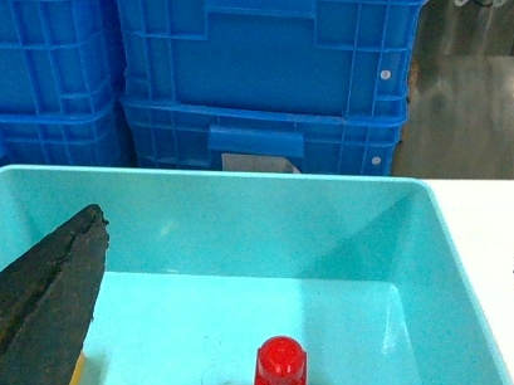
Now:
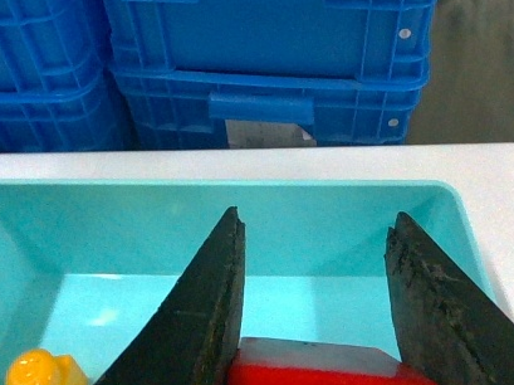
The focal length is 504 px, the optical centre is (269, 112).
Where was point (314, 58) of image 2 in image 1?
[306, 95]
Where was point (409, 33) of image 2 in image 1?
[388, 74]
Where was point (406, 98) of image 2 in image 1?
[387, 135]
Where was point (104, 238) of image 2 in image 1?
[110, 231]
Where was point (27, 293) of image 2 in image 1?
hidden
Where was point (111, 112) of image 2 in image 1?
[117, 143]
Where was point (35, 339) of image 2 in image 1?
hidden
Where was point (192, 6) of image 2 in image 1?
[201, 43]
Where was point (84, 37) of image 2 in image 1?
[102, 67]
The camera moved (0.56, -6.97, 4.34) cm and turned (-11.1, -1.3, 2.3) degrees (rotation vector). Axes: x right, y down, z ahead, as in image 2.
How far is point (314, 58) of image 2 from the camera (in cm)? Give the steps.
Match in image 1: (306, 95)
Lens distortion: small
Without the rotation = (306, 95) rotated by (11.1, 1.3, -2.3) degrees = (316, -7)
Shift in y = -7 - 58 = -65 px
Pixels from centre = -7 - 112 = -119 px
Depth = (focal length * move down - pixels from centre * move ahead) / shift = (504 * (-6.97) - (-119) * 4.34) / (-65) = (-3512.88 - (-516.46)) / (-65) = -2996.42 / (-65) = 46.1 cm
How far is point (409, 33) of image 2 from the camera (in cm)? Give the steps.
Match in image 1: (388, 74)
Lens distortion: small
Without the rotation = (388, 74) rotated by (11.1, 1.3, -2.3) degrees = (401, -33)
Shift in y = -33 - 33 = -66 px
Pixels from centre = -33 - 112 = -145 px
Depth = (focal length * move down - pixels from centre * move ahead) / shift = (504 * (-6.97) - (-145) * 4.34) / (-66) = (-3512.88 - (-629.3)) / (-66) = -2883.58 / (-66) = 43.7 cm
